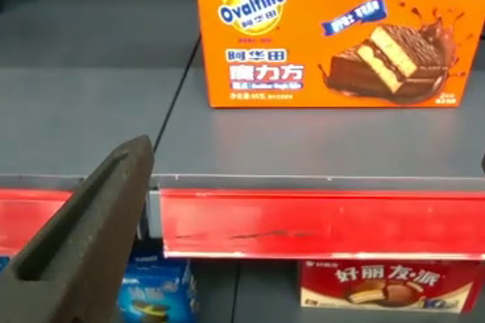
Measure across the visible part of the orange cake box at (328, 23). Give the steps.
Physical size ≈ 17.8 cm
Edges: (200, 23), (483, 23)
Apparent size = 483 - 200 = 283 px
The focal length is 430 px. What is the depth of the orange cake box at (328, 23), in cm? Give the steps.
Depth = focal length * physical size / apparent size = 430 * 17.8 / 283 = 27.0 cm
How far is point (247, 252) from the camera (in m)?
0.256
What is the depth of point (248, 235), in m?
0.253
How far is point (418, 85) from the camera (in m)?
0.301
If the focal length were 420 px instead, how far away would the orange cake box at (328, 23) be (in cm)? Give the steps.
Depth = focal length * physical size / apparent size = 420 * 17.8 / 283 = 26.4 cm
